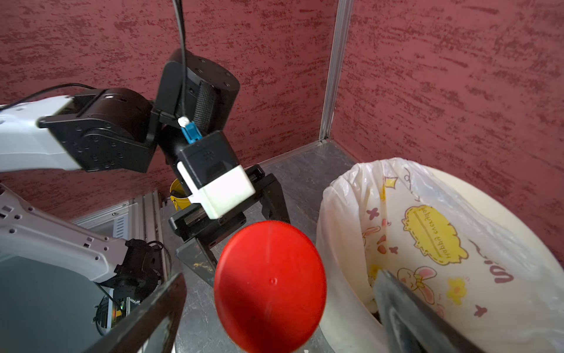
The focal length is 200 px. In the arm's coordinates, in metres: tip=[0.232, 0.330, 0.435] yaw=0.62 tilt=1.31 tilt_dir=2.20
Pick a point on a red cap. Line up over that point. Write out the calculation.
Red cap: pixel (271, 282)
Where the gripper would land: (280, 296)
Offset right in the picture ≈ -0.005 m
Offset up in the picture ≈ 0.006 m
Picture right, in the arm's axes = (cos(yaw), sin(yaw)) = (cos(0.62), sin(0.62)) = (0.814, 0.581)
Picture up, in the arm's axes = (-sin(yaw), cos(yaw)) = (-0.581, 0.814)
Move = offset right × picture right + offset up × picture up = -0.005 × (0.814, 0.581) + 0.006 × (-0.581, 0.814) = (-0.008, 0.002) m
New position = tip + move = (0.232, 0.330) + (-0.008, 0.002) = (0.224, 0.332) m
Distance to move = √((-0.008)² + 0.002²) = 0.008 m
Lined up already (within 0.02 m)? 0.008 < 0.02, so yes
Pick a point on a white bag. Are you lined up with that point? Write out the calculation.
White bag: pixel (396, 222)
Where the gripper would land: (280, 296)
Offset right in the picture ≈ 0.195 m
Offset up in the picture ≈ 0.169 m
Picture right, in the arm's axes = (cos(yaw), sin(yaw)) = (cos(0.62), sin(0.62)) = (0.814, 0.581)
Picture up, in the arm's axes = (-sin(yaw), cos(yaw)) = (-0.581, 0.814)
Move = offset right × picture right + offset up × picture up = 0.195 × (0.814, 0.581) + 0.169 × (-0.581, 0.814) = (0.061, 0.251) m
New position = tip + move = (0.232, 0.330) + (0.061, 0.251) = (0.293, 0.581) m
Distance to move = √(0.061² + 0.251²) = 0.258 m
Lined up (within 0.02 m)? 0.258 ≥ 0.02, so no
